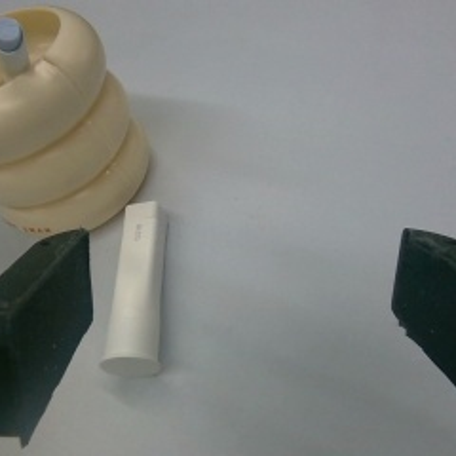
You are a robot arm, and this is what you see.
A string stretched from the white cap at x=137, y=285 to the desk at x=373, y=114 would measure 7 inches.
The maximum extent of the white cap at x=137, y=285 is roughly 3 inches.
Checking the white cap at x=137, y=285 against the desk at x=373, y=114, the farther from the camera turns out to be the desk.
